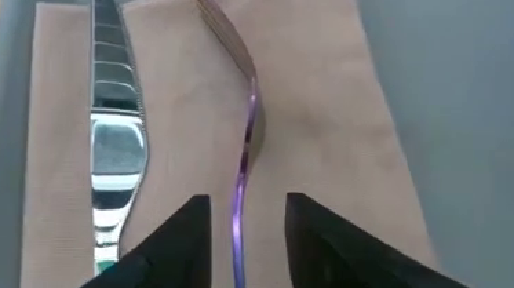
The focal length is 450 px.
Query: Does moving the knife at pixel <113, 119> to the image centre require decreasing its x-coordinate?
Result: no
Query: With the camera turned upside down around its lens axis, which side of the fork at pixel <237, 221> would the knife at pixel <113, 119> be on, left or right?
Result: right
